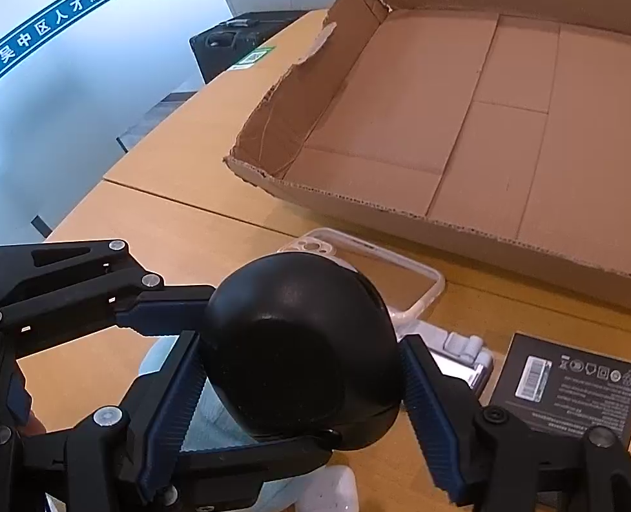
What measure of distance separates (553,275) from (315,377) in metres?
0.22

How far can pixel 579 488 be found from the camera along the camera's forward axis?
0.187 feet

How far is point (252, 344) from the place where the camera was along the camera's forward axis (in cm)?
10.1

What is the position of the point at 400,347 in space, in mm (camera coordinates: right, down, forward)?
(25, 28, 114)

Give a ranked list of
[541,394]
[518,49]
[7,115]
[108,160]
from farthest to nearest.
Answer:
[108,160] → [7,115] → [518,49] → [541,394]

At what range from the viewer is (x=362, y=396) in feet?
0.34

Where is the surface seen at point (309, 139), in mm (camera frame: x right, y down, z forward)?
(-6, -137, 450)

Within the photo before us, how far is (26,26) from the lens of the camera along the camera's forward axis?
0.84 m

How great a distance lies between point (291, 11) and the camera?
45.47 inches

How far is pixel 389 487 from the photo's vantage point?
0.784 ft

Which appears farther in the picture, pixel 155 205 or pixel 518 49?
pixel 155 205

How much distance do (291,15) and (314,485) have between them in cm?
128.5

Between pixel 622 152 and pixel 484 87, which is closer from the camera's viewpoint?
pixel 622 152

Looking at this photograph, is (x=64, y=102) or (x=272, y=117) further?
(x=64, y=102)

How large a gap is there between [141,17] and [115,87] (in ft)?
0.95

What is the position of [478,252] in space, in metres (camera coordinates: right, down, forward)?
(0.120, -0.001, 0.272)

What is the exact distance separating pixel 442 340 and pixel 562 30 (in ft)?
1.26

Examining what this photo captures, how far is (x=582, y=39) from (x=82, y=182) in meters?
1.56

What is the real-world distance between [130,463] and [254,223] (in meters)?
0.42

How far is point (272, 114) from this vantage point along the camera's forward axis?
404 millimetres

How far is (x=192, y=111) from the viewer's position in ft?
2.53

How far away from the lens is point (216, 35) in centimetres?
118.4

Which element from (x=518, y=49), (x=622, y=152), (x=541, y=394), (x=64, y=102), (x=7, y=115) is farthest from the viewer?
(x=64, y=102)
